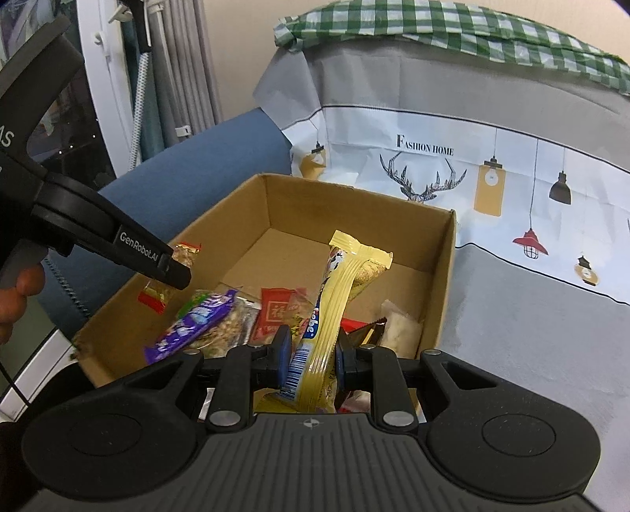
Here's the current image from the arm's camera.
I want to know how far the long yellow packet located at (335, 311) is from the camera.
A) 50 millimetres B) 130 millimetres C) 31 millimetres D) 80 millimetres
B) 130 millimetres
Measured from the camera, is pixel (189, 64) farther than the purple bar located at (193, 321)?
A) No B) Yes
B) Yes
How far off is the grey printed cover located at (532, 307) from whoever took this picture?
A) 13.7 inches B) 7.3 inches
A) 13.7 inches
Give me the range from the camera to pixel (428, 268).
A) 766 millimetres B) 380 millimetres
B) 380 millimetres
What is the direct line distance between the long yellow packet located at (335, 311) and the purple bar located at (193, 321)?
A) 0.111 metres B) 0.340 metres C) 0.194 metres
C) 0.194 metres
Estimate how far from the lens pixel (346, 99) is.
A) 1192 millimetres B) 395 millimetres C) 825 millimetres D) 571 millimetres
D) 571 millimetres
